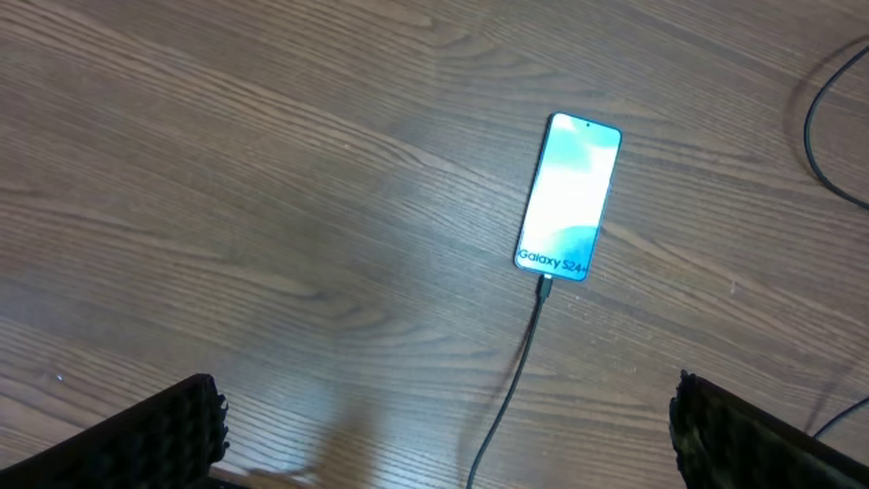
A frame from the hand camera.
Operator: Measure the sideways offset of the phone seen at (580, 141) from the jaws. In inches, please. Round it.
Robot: right by 6 inches
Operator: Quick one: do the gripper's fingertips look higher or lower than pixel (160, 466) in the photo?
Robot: higher
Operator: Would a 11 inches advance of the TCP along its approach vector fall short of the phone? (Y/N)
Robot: Y
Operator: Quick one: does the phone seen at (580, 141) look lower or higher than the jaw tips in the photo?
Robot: higher
